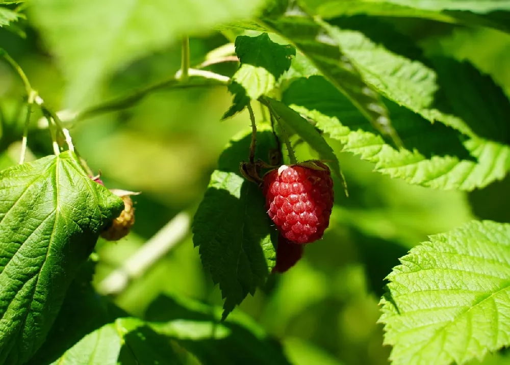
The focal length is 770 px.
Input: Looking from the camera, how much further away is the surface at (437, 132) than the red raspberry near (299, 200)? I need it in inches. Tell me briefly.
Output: 1.6 inches.
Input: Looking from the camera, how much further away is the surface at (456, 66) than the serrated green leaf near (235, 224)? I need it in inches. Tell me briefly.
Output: 2.1 inches.
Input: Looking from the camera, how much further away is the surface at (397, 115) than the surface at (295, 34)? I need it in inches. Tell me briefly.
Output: 1.5 inches.
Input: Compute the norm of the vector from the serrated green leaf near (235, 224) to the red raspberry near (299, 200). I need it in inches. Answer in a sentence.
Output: My estimate is 0.7 inches.
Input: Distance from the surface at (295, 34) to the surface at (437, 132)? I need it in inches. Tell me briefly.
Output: About 2.5 inches.
